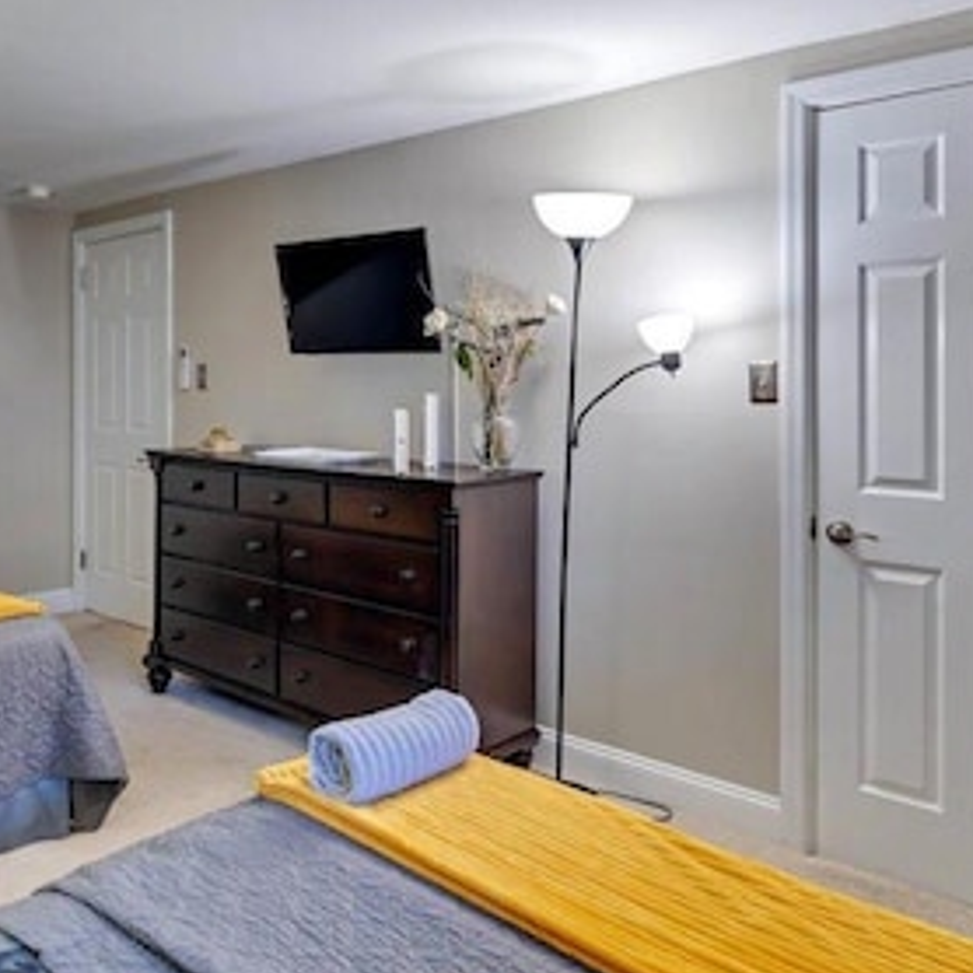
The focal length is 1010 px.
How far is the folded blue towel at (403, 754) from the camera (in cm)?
173.2
